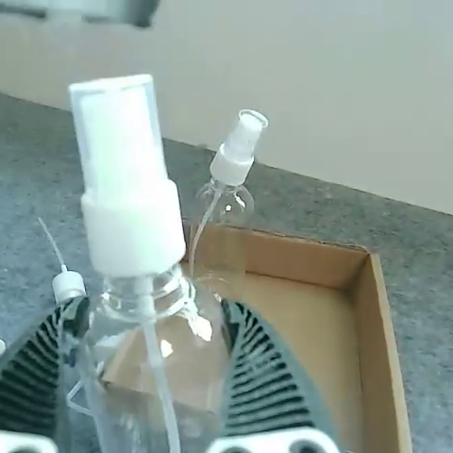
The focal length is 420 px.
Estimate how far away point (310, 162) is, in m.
0.47
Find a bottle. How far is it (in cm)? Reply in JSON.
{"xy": [225, 203], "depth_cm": 27.1}
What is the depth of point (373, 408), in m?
0.24
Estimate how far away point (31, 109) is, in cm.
62.0
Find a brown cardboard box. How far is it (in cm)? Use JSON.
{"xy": [319, 292], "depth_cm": 33.1}
